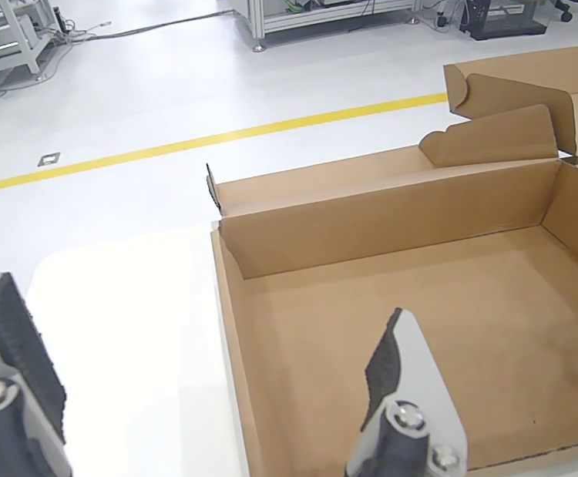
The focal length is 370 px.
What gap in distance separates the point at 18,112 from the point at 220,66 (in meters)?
1.460

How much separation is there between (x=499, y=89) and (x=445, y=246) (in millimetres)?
205

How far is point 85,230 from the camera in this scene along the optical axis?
1.463 metres

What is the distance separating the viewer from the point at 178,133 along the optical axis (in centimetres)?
200.9

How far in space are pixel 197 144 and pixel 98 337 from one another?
1737mm

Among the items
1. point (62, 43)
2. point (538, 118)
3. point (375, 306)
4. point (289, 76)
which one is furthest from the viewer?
point (62, 43)

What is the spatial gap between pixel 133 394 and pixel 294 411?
5.08 inches

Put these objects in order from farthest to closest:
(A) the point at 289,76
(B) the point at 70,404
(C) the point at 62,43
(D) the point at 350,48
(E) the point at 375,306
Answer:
1. (C) the point at 62,43
2. (D) the point at 350,48
3. (A) the point at 289,76
4. (E) the point at 375,306
5. (B) the point at 70,404

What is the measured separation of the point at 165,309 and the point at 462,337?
252 mm

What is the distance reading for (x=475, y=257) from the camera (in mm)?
381

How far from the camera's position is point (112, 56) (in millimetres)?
2935

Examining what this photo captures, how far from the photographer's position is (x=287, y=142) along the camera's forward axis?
1.908 m

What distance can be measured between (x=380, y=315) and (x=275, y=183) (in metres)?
0.280

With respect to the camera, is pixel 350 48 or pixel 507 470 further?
pixel 350 48

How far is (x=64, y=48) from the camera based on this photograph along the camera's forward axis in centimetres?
323.5

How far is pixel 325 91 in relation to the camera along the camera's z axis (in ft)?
7.421

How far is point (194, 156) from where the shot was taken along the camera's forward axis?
1844 millimetres

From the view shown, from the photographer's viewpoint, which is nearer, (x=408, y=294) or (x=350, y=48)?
(x=408, y=294)

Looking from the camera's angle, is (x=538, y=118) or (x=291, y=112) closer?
(x=538, y=118)

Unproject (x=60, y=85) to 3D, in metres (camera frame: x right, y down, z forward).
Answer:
(-1.684, -1.174, 2.604)

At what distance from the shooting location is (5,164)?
1869 millimetres

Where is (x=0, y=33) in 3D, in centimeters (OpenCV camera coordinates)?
(-216.3, -161.5, 255.2)

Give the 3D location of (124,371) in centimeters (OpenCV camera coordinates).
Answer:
(-13.8, 11.3, 28.4)
